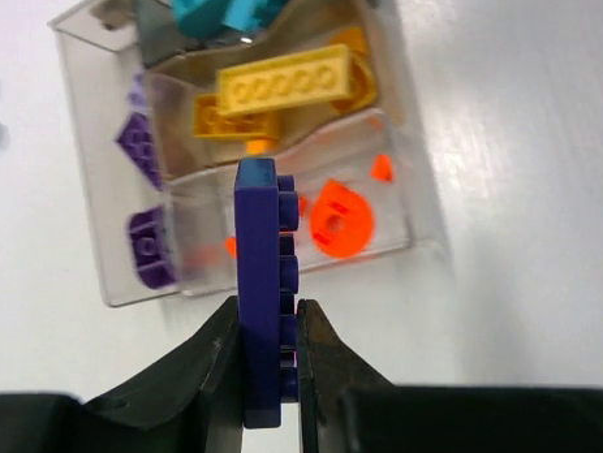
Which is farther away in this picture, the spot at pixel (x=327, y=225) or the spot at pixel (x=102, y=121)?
the spot at pixel (x=102, y=121)
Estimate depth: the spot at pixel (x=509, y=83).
~0.312 m
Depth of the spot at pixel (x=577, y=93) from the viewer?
~0.296 m
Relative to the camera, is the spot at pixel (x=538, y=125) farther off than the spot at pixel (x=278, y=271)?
yes
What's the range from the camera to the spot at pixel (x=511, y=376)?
~0.306 m
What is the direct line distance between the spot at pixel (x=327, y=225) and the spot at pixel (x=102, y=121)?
~0.217 m
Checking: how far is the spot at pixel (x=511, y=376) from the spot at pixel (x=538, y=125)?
~0.151 m
